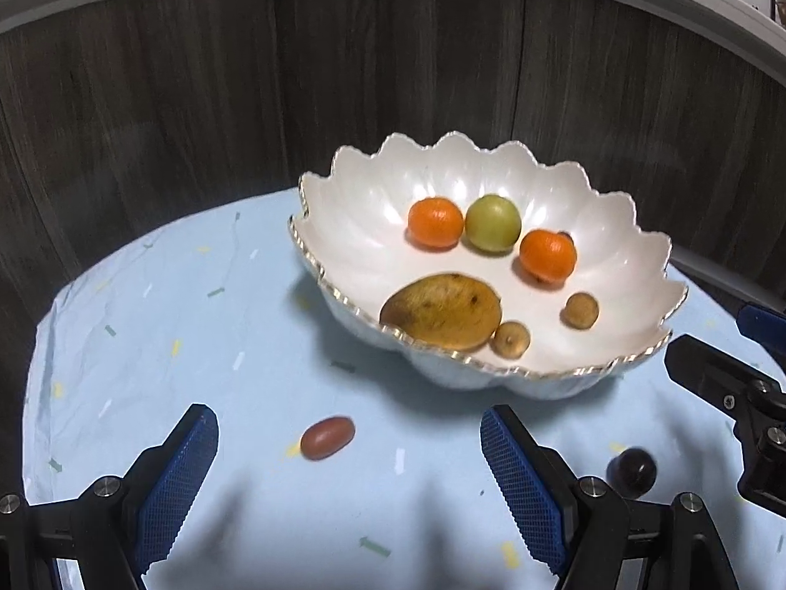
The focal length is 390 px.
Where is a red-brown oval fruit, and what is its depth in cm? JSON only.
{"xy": [327, 439], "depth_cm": 18.6}
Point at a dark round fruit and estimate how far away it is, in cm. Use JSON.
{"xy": [630, 470], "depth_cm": 14.9}
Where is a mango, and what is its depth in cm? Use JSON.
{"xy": [442, 310], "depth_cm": 19.4}
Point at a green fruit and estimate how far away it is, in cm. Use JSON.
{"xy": [493, 223], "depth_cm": 27.9}
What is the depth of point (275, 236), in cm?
33.8
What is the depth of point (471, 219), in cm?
28.9
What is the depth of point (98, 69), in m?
0.292
